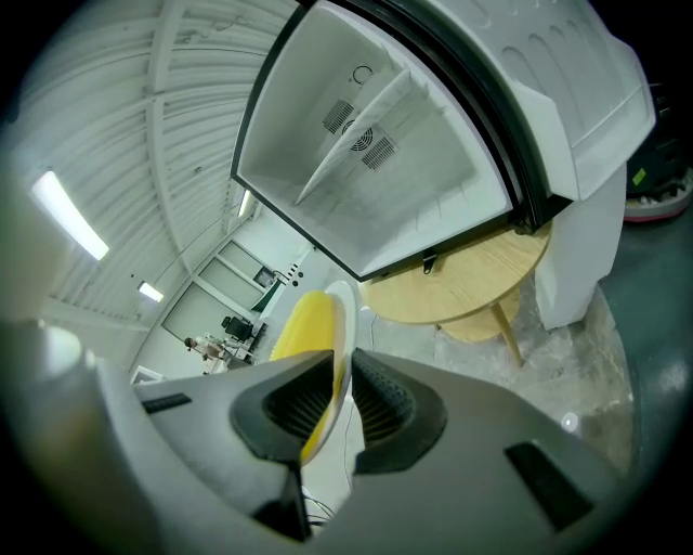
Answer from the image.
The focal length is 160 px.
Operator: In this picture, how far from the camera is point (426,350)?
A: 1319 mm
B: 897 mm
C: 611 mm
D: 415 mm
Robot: B
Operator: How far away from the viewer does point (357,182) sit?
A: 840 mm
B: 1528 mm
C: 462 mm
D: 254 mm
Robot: C
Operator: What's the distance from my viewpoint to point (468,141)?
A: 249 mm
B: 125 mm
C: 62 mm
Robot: A
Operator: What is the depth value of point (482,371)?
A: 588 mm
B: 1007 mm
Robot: A
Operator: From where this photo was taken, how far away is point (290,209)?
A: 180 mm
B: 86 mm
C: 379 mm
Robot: C
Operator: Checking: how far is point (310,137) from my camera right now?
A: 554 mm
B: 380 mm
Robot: B
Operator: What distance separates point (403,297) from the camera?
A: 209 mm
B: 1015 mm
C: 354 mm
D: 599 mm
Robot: C
